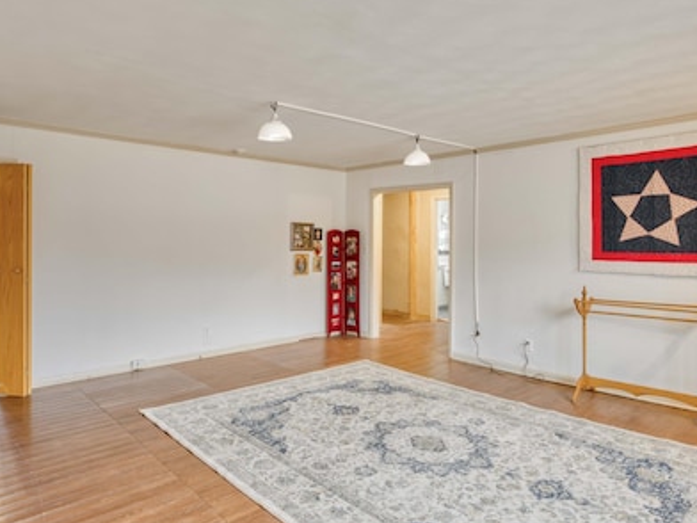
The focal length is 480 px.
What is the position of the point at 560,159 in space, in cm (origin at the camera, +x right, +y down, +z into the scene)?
(219, -107, 496)

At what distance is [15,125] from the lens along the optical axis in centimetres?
444

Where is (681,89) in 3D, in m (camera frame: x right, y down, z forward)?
(2.41, -1.25, 3.47)

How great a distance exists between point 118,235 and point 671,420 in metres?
5.46

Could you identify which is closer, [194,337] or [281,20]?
[281,20]

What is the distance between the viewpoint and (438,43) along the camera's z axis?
2.65 meters

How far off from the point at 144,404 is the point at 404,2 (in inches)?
149

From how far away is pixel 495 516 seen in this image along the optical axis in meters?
2.59

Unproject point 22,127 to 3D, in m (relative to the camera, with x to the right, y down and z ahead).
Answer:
(-3.12, -1.29, 4.49)

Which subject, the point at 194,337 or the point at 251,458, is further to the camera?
the point at 194,337

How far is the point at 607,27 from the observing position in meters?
2.45

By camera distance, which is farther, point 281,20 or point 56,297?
point 56,297

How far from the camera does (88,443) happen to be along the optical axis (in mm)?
3459

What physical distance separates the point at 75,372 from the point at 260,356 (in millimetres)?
1993

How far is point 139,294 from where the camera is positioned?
5.36 m

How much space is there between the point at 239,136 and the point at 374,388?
2.92 meters

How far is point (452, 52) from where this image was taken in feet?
9.11

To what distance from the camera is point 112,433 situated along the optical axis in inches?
143

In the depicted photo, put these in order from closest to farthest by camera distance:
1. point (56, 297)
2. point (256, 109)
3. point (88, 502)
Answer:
point (88, 502)
point (256, 109)
point (56, 297)

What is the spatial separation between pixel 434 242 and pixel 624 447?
6.00 m

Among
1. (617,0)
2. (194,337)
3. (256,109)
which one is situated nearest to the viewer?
(617,0)

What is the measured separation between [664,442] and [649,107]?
2580 millimetres

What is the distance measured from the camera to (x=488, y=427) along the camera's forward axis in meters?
3.76
